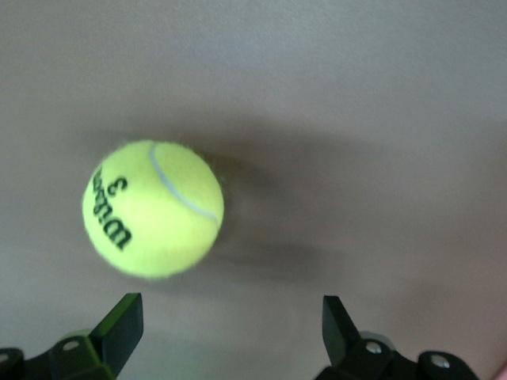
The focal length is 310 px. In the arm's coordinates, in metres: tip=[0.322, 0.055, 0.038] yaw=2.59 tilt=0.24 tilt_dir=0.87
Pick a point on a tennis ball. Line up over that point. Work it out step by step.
Tennis ball: pixel (154, 199)
Going straight down, the gripper lands at: (240, 258)
Offset right in the image ≈ -0.028 m
Offset up in the image ≈ 0.067 m
Image right, in the arm's axes = (cos(yaw), sin(yaw)) = (cos(2.59), sin(2.59)) = (-0.852, 0.524)
Image up, in the arm's axes = (-sin(yaw), cos(yaw)) = (-0.524, -0.852)
Move = offset right * image right + offset up * image up = -0.028 * (-0.852, 0.524) + 0.067 * (-0.524, -0.852) = (-0.011, -0.072) m
New position = tip + move = (0.322, 0.055) + (-0.011, -0.072) = (0.311, -0.017) m
Length of the move = sqrt((-0.011)^2 + (-0.072)^2) = 0.073 m
Already lined up (within 0.02 m)? 0.073 >= 0.02, so no
